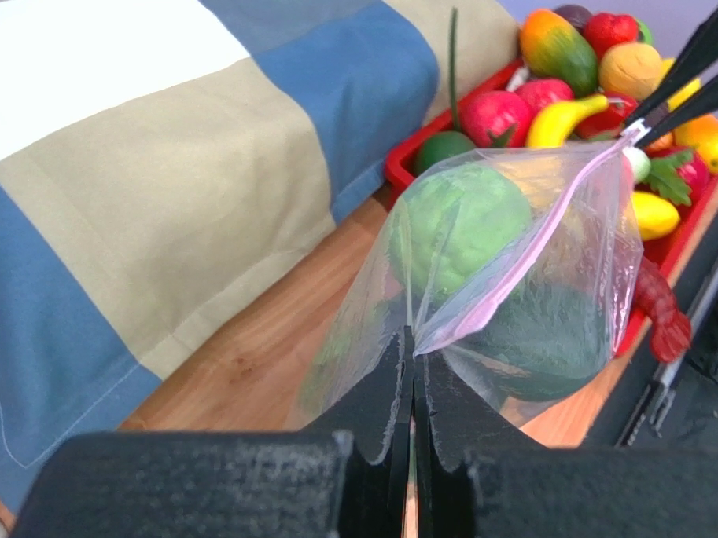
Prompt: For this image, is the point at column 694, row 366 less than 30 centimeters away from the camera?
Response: no

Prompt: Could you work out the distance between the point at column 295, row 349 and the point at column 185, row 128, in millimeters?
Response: 205 millimeters

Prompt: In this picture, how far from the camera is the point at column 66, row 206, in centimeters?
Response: 34.1 centimeters

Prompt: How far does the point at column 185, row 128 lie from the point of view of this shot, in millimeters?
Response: 374 millimeters

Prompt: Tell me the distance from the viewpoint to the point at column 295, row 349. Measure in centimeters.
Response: 46.7 centimeters

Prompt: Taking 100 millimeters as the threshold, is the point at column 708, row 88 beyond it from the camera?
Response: yes

